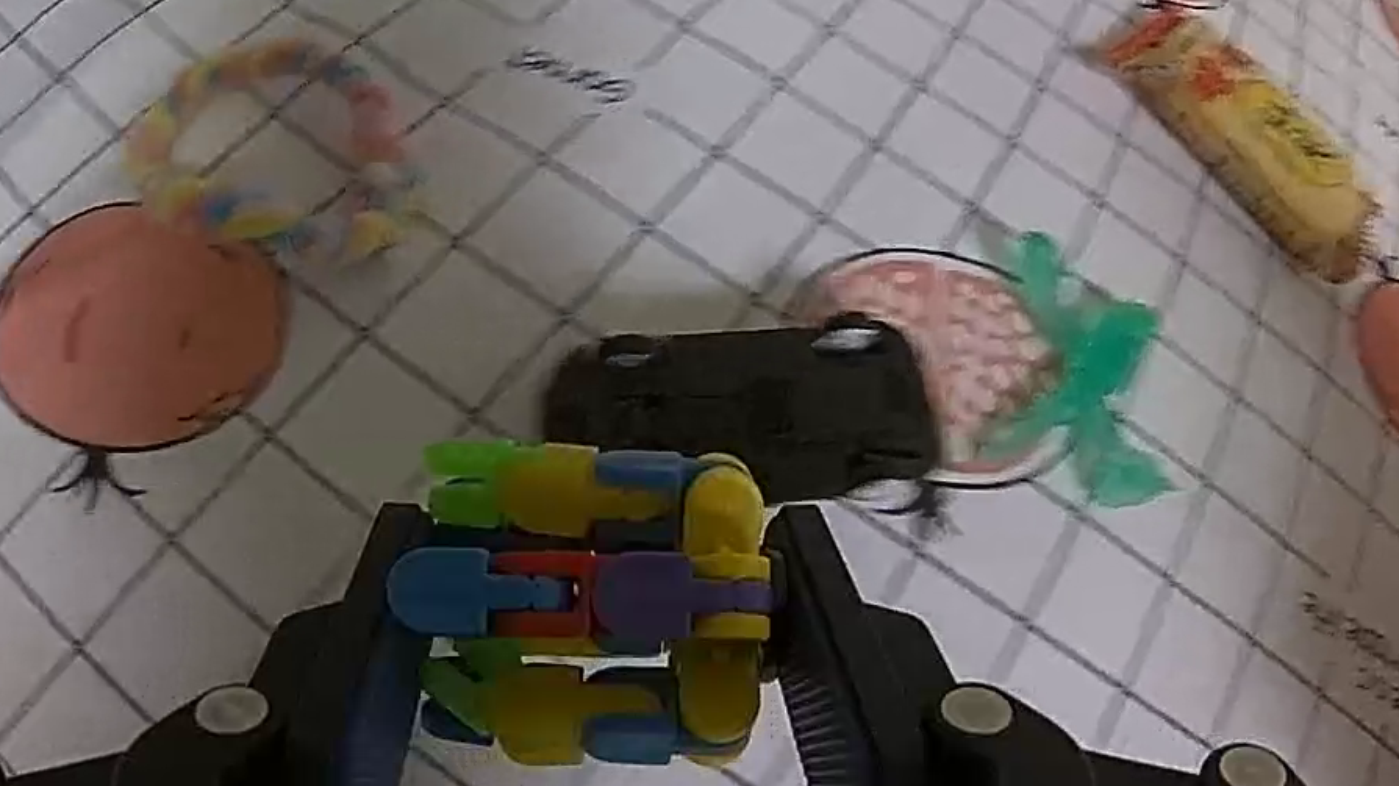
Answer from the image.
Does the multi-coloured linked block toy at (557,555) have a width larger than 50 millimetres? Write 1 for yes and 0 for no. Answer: 0
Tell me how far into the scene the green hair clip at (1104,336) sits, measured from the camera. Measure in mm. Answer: About 202 millimetres
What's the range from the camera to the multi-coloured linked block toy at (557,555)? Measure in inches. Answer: About 3.7 inches
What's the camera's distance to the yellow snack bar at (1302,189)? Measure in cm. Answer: About 22.0 centimetres
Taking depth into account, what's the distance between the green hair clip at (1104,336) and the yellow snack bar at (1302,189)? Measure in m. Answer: About 0.095 metres
